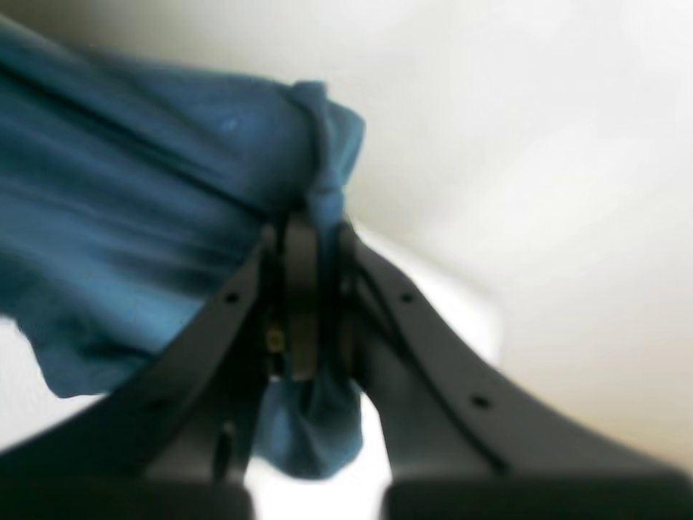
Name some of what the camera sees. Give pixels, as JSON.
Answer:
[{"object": "shirt", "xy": [76, 217]}]

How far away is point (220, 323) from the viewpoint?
7.5 cm

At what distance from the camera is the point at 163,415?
54 millimetres

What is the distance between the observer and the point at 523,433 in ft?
0.177

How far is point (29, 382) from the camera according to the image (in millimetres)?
405

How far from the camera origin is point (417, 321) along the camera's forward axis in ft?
0.253

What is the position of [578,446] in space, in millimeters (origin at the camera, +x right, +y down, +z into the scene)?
(30, 24, 53)

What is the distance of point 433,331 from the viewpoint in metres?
0.075

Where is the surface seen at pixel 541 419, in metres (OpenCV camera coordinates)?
(0.027, 0.022, 0.057)

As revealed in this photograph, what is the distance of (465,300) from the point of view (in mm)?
738

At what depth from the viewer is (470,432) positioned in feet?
0.177
